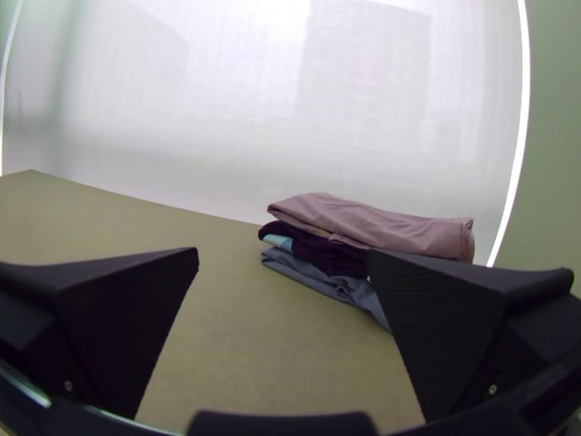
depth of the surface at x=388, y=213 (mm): 407
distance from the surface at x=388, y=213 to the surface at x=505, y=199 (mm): 461
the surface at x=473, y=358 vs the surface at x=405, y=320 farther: surface at x=405, y=320
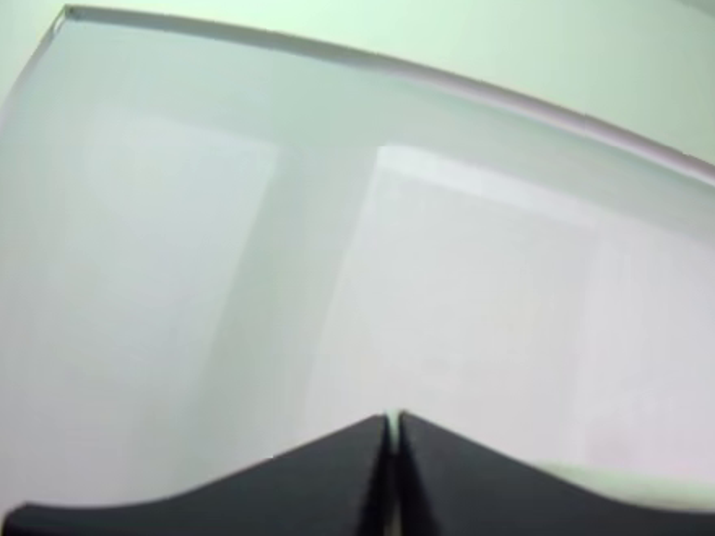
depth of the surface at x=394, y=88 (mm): 803
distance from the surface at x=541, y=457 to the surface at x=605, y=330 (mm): 191
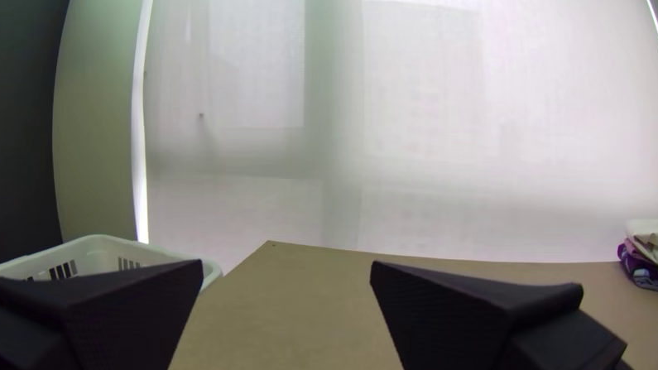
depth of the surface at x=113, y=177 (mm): 686
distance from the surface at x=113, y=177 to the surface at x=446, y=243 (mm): 922
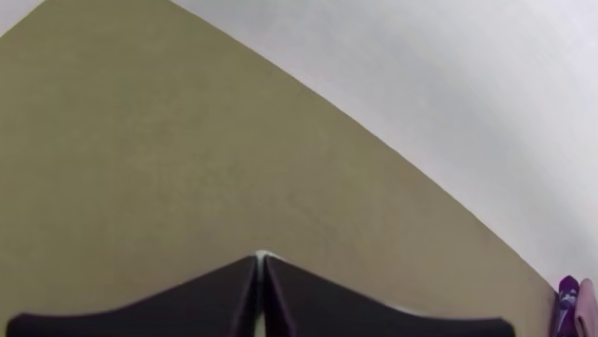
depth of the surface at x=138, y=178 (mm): 232
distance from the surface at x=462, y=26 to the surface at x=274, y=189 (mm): 255
